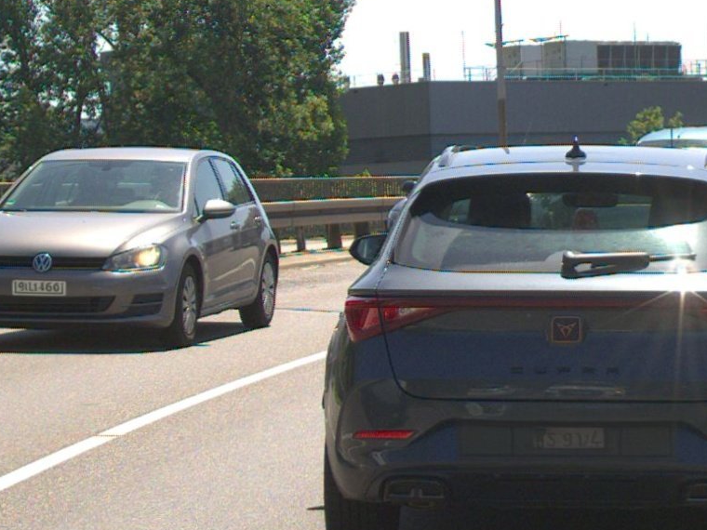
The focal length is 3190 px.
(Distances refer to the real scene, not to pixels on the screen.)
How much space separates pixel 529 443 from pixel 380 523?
894 millimetres

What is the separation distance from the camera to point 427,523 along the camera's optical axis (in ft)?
33.8

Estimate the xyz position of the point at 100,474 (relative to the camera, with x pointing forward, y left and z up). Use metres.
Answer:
(14.19, 1.12, -0.92)

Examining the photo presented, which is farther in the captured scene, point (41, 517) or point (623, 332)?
point (41, 517)

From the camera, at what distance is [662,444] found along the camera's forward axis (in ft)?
31.9

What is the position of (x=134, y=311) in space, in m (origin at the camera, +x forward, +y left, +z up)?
(22.92, 1.57, -0.33)

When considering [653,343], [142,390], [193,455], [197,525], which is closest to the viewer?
[653,343]

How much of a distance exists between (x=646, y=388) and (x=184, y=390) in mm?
9267

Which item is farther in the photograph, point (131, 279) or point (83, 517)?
point (131, 279)

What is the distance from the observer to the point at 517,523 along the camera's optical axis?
10.1m

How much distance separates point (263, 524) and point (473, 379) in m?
2.51

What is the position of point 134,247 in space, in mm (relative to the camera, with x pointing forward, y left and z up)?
(23092, 1585, 125)

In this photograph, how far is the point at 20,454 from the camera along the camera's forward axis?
15.1m

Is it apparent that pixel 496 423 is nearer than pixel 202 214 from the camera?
Yes

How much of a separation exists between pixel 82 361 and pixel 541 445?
11.7m

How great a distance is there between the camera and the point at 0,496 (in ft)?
43.4

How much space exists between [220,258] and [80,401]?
17.8 feet

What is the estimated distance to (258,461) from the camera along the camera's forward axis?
14.7 metres

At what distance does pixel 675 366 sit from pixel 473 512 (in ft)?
2.57

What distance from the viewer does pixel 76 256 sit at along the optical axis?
23000mm

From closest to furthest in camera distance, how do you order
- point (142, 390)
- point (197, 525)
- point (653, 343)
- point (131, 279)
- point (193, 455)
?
1. point (653, 343)
2. point (197, 525)
3. point (193, 455)
4. point (142, 390)
5. point (131, 279)

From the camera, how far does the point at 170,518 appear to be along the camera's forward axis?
12576mm

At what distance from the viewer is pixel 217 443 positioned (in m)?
15.6
